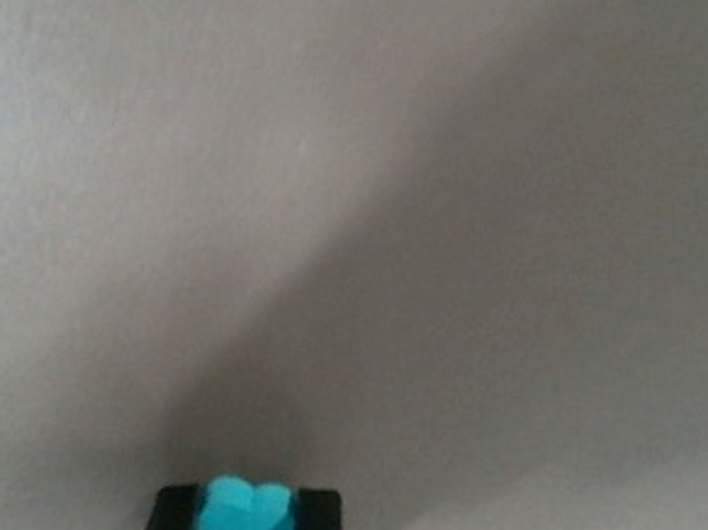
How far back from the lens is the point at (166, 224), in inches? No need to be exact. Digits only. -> 6
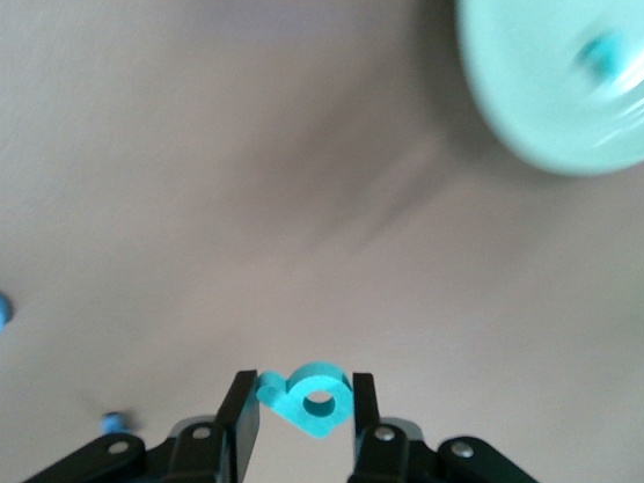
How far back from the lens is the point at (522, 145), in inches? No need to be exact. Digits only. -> 9
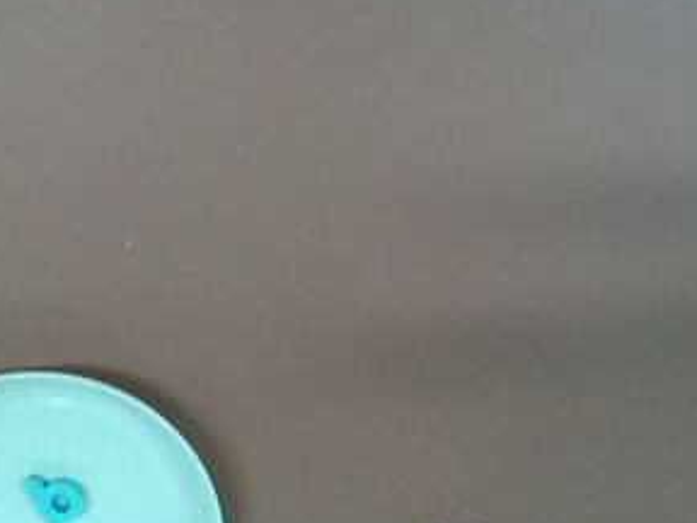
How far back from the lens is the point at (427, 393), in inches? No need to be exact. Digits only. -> 21
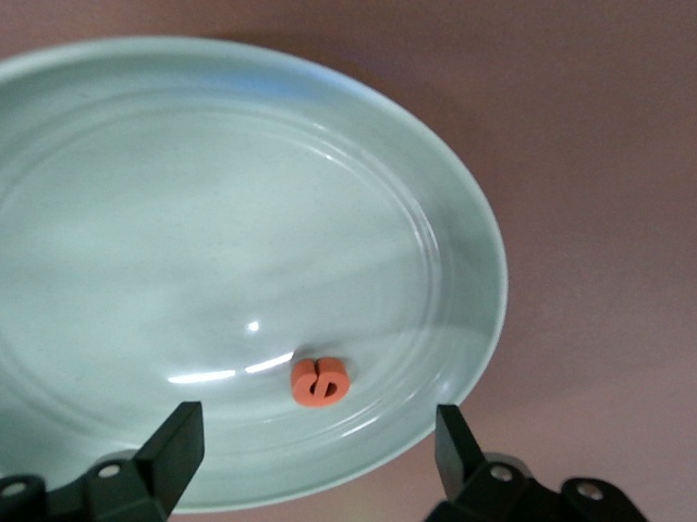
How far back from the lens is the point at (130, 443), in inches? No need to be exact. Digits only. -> 7
